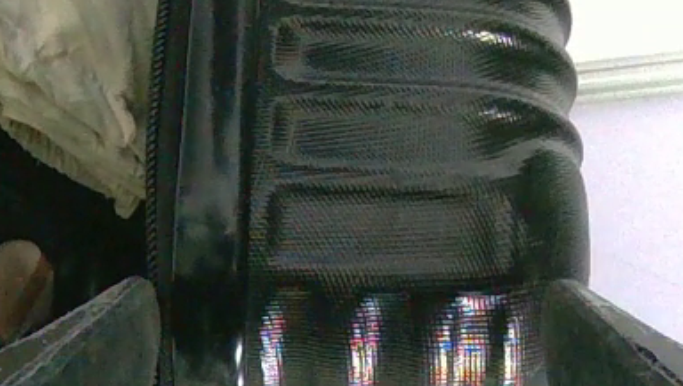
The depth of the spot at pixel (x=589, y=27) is 76.5 cm.
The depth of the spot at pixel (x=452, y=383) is 14.7 cm.
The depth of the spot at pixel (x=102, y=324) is 11.6 cm.
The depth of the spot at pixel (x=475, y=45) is 16.8 cm.
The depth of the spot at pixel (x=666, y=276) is 62.4 cm.
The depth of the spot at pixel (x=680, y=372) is 9.2 cm.
